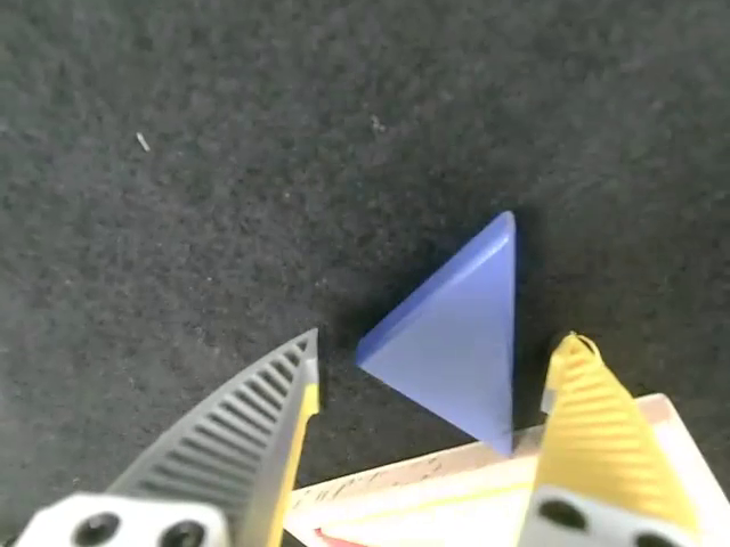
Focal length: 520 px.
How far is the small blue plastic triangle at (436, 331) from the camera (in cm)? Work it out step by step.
True size ≈ 3.2 cm
Edges: (372, 330), (514, 333)
Size in the image = √((514 - 372)² + (333 - 330)²) = 142 px
Depth = focal length × true size / size in the image = 520 × 3.2 / 142 = 11.7 cm
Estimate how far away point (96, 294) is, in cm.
13.2
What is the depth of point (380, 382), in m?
0.134
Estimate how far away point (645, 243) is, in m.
0.096
